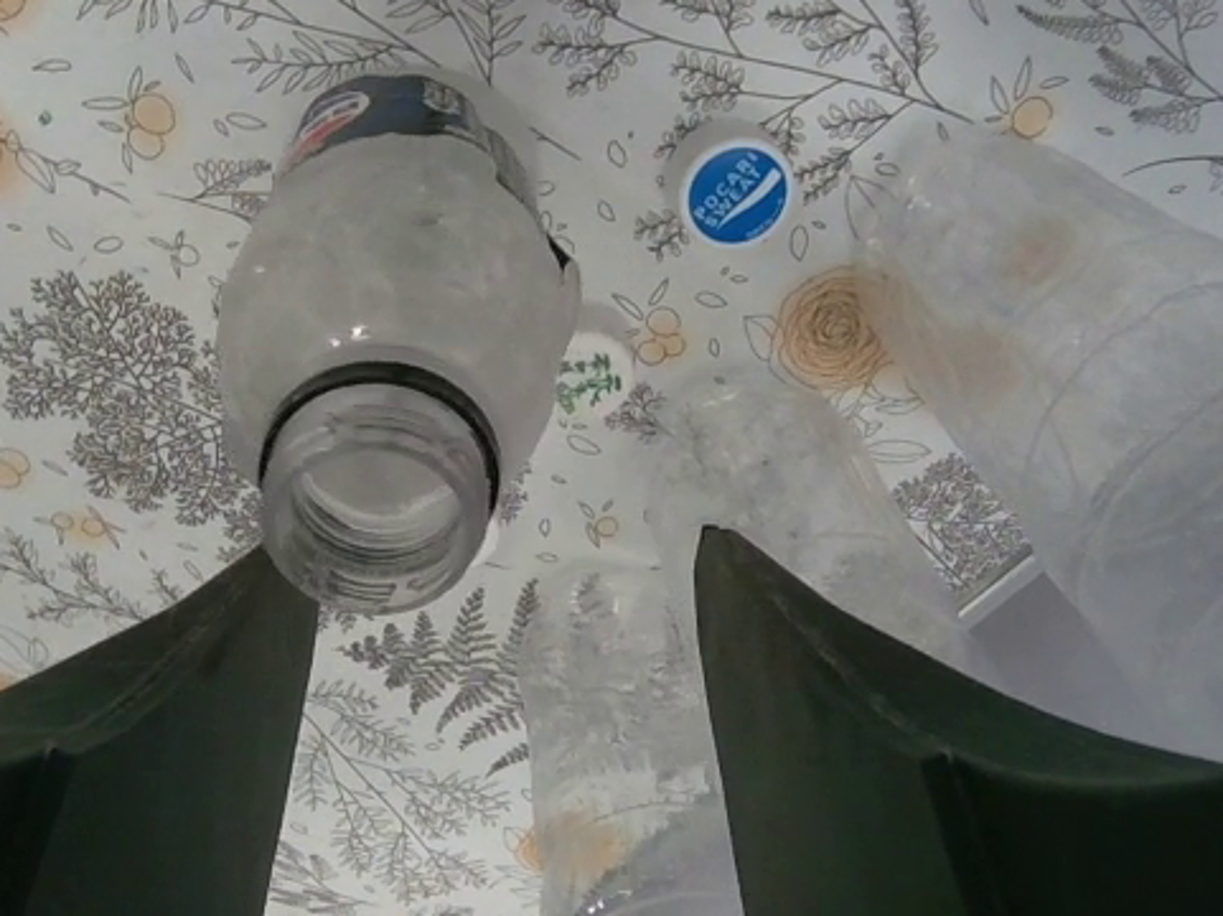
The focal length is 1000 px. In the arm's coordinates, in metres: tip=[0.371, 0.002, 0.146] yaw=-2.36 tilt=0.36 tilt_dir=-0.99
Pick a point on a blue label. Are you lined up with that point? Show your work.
Blue label: at (738, 192)
Spot straight below the gripper: (477, 243)
Error right in the picture ~ 0.064 m
Error up in the picture ~ 0.017 m
Picture right, in the arm's axes = (cos(yaw), sin(yaw)) = (cos(-2.36), sin(-2.36)) = (-0.710, -0.704)
Picture up, in the arm's axes = (-sin(yaw), cos(yaw)) = (0.704, -0.710)
Move = error right * picture right + error up * picture up = 0.064 * (-0.710, -0.704) + 0.017 * (0.704, -0.710) = (-0.033, -0.057) m
Goal = tip + move = (0.371, 0.002) + (-0.033, -0.057) = (0.338, -0.055) m
Distance to move = sqrt((-0.033)**2 + (-0.057)**2) = 0.066 m
Lined up (within 0.02 m)? 0.066 >= 0.02, so no
